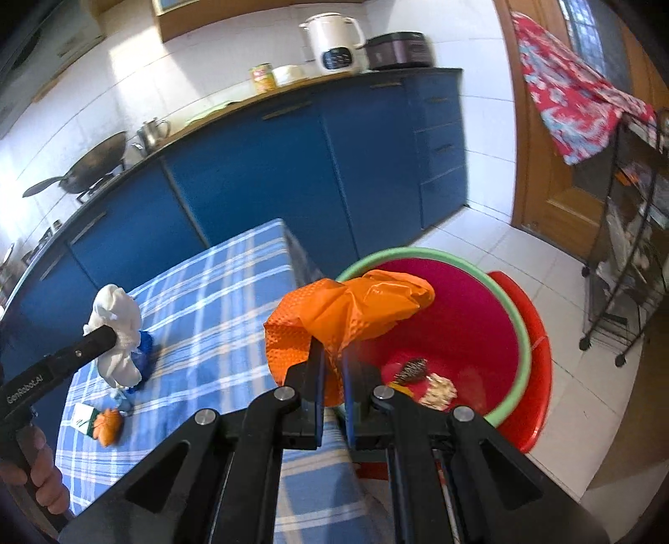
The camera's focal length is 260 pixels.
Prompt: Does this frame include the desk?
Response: yes

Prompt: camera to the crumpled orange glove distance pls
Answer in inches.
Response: 4.3 inches

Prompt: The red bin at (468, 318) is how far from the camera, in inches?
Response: 13.0 inches

